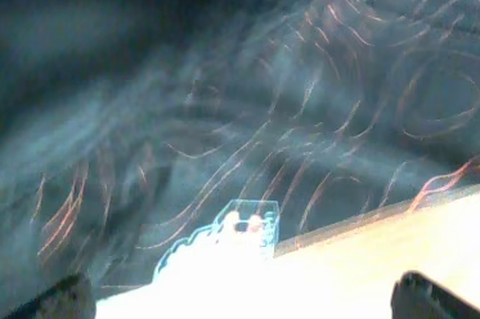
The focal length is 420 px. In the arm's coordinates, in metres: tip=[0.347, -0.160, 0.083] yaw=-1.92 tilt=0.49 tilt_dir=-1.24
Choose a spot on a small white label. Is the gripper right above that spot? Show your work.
Small white label: at (240, 223)
Spot straight below the gripper: (161, 197)
Offset right in the picture ≈ 0.035 m
Offset up in the picture ≈ -0.015 m
Picture right, in the arm's axes = (cos(yaw), sin(yaw)) = (cos(-1.92), sin(-1.92)) = (-0.342, -0.940)
Picture up, in the arm's axes = (-sin(yaw), cos(yaw)) = (0.940, -0.342)
Move = offset right × picture right + offset up × picture up = 0.035 × (-0.342, -0.940) + (-0.015) × (0.940, -0.342) = (-0.026, -0.028) m
New position = tip + move = (0.347, -0.160) + (-0.026, -0.028) = (0.321, -0.188) m
Distance to move = √((-0.026)² + (-0.028)²) = 0.038 m
Lined up (within 0.02 m)? 0.038 ≥ 0.02, so no
